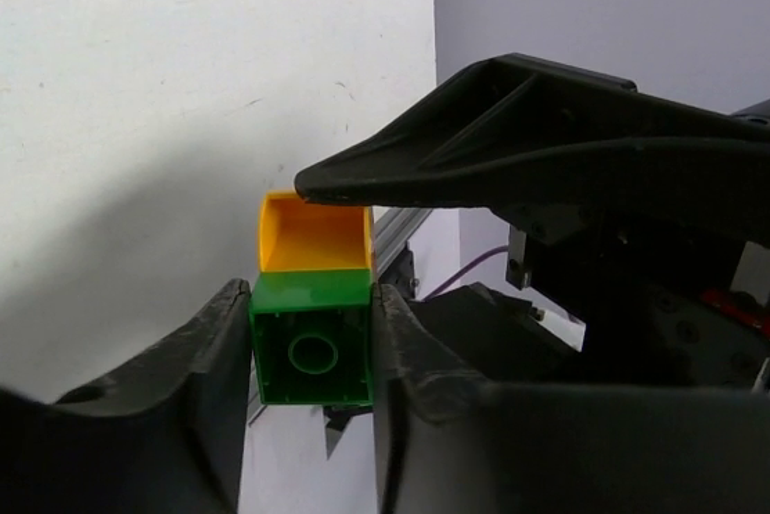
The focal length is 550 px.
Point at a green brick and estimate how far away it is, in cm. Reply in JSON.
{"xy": [310, 317], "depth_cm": 14.1}
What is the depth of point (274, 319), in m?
0.143
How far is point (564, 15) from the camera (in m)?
0.594
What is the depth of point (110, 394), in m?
0.073
